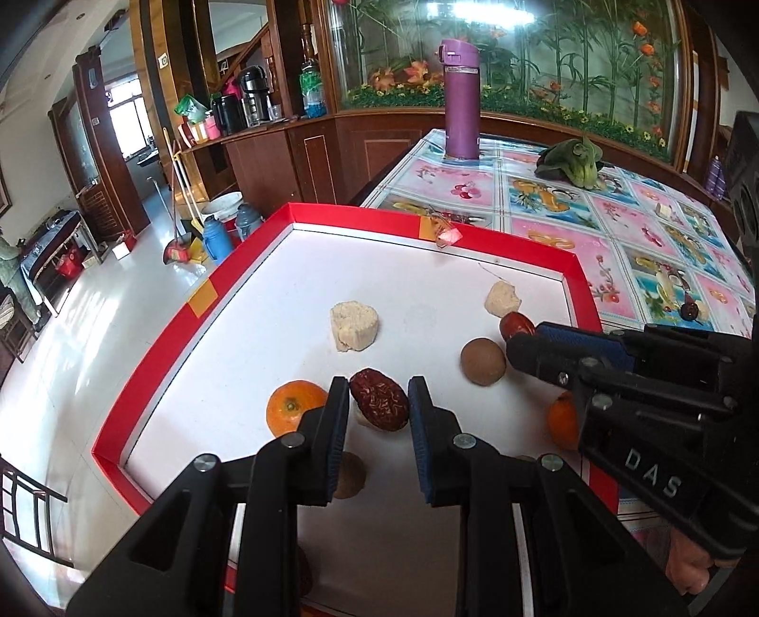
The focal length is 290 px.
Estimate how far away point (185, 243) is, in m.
1.742
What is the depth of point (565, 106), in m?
0.842
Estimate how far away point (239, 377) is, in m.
0.158
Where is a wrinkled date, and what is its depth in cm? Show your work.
Pixel: (383, 403)
Edges: (360, 370), (401, 428)
Span in the image = √((401 − 360)² + (428 − 370)²) = 71 px
Physical span ≈ 3.0 cm
Depth = focal length × physical span / span in the image = 290 × 3.0 / 71 = 12.3 cm
